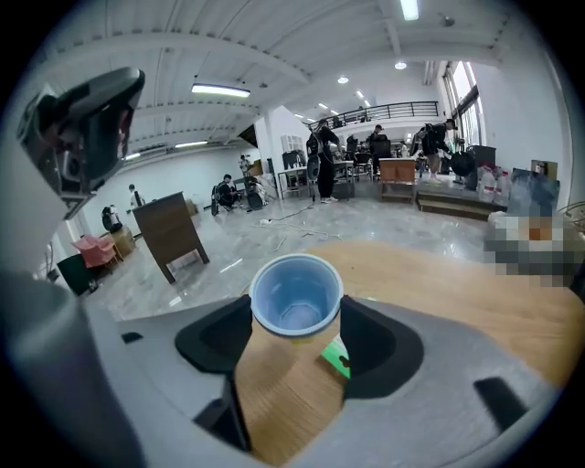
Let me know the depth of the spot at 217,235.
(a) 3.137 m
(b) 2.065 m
b
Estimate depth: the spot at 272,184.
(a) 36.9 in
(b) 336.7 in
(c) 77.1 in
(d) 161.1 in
d
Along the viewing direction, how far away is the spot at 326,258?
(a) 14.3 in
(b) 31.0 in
a
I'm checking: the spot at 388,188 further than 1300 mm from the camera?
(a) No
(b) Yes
b
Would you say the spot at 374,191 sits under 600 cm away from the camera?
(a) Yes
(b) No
a
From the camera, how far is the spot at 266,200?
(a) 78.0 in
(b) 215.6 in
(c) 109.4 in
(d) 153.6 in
d
